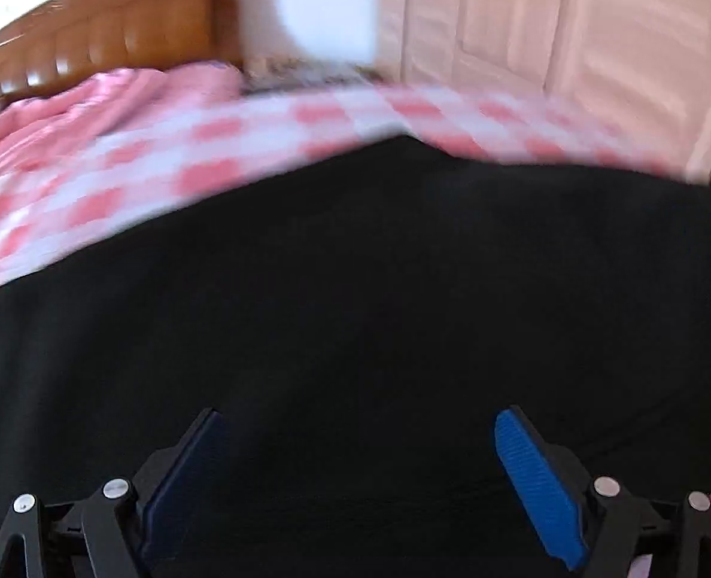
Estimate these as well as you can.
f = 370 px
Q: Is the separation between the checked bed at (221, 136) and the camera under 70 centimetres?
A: yes
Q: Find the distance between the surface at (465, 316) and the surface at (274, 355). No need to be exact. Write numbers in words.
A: nine centimetres
